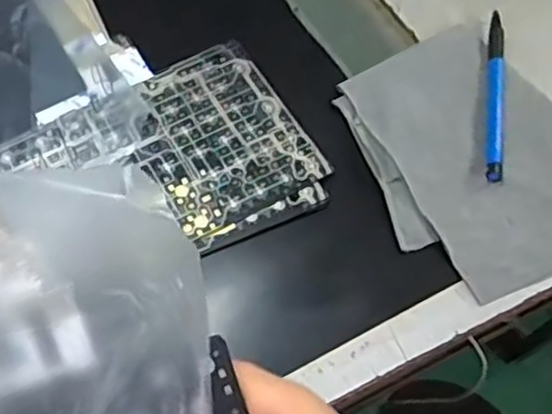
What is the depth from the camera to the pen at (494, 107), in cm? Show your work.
Opposite edges: (496, 10), (494, 183)
Physical size across the view ~ 11.1 cm
Apparent size = sqrt((496 - 494)**2 + (183 - 10)**2) = 173 px
Focal length ~ 690 px
Depth = focal length * physical size / apparent size = 690 * 11.1 / 173 = 44.3 cm
